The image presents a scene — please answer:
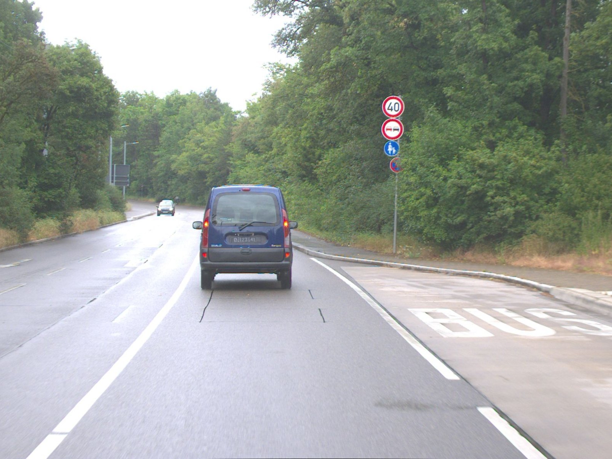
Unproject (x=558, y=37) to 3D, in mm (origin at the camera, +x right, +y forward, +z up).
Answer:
(7832, 40630, 5932)

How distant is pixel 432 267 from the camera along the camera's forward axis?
97.2 feet

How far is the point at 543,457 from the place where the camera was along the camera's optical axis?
26.1ft

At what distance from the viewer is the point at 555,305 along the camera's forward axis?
1942 cm

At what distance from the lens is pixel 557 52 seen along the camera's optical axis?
37.1 metres

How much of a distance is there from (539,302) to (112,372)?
10.0m

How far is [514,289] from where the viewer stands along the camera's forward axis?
2306 centimetres

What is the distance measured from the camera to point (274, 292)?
21.9 meters

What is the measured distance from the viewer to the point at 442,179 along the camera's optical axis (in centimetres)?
3258

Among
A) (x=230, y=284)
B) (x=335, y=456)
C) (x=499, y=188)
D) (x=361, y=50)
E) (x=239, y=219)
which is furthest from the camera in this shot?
(x=361, y=50)

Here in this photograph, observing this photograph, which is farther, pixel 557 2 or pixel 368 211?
pixel 368 211

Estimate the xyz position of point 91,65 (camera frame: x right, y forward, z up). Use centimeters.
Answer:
(-919, 5622, 697)

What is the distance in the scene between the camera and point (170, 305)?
19.2 meters

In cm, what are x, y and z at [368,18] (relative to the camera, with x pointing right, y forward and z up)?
(201, 4247, 679)

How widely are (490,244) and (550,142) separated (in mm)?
3370

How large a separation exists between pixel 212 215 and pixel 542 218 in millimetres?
12020

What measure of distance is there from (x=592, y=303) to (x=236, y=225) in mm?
6085

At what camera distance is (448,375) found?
11.8 meters

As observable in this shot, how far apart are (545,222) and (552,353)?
1723 cm

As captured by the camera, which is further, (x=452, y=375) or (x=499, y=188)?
(x=499, y=188)

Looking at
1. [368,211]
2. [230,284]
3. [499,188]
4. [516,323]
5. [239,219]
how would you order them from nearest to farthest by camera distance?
[516,323], [239,219], [230,284], [499,188], [368,211]

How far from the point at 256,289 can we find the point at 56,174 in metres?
34.5

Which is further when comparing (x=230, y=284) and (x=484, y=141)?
(x=484, y=141)
